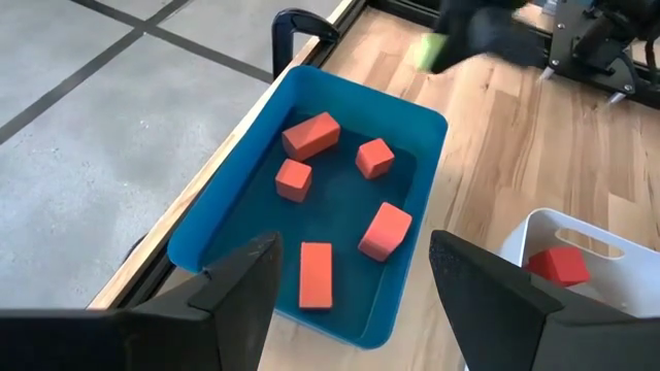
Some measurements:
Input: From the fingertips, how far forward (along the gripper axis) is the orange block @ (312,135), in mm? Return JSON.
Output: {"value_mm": 271}
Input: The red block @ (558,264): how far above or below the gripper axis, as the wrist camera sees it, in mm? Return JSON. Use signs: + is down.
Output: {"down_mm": 104}
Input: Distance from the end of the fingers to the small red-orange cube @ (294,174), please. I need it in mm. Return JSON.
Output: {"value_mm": 239}
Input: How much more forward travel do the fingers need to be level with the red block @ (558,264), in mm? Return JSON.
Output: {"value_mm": 151}
